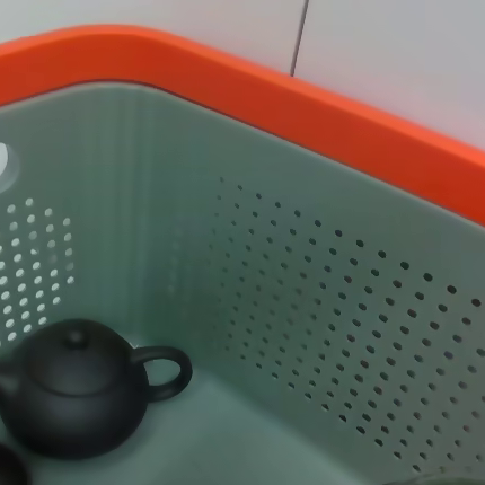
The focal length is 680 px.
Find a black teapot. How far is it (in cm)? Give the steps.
Location: (72, 391)
Edge pixels: (9, 429), (146, 347)
Size in the image = √((146 - 9)² + (429 - 347)²) = 160 px
Actual size ≈ 8.1 cm
Distance = focal length × actual size / size in the image = 680 × 8.1 / 160 = 34.4 cm
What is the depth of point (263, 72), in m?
0.28
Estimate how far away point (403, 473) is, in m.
0.34
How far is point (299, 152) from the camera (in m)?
0.29
